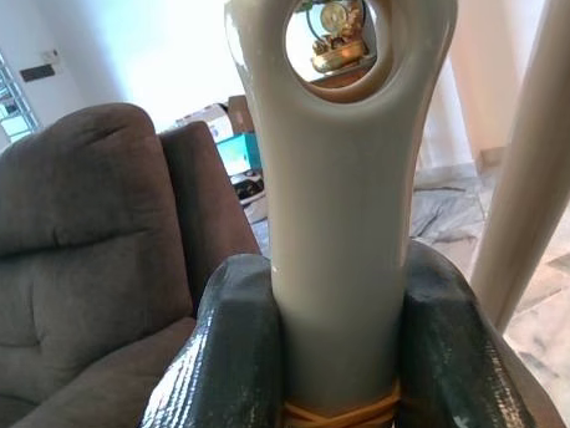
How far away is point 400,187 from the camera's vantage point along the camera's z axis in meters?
0.07

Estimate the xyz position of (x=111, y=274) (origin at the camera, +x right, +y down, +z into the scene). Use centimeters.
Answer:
(-29.1, 10.2, 85.2)

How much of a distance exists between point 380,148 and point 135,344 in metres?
0.85

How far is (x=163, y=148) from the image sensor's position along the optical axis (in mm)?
940

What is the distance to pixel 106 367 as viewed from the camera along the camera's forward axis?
815 mm

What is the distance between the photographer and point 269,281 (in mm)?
77

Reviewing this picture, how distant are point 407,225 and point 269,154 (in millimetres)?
23

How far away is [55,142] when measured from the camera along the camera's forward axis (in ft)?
2.86

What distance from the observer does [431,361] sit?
0.211 ft

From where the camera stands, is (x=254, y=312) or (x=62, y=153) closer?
(x=254, y=312)

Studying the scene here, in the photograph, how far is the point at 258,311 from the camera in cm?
7.0

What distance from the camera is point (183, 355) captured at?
2.64 inches

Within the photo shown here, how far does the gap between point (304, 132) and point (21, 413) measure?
112.4 centimetres

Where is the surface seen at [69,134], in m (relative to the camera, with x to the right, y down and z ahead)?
(-0.361, -0.131, 0.866)

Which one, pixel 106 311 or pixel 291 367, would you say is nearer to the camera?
pixel 291 367

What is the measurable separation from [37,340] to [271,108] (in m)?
1.07
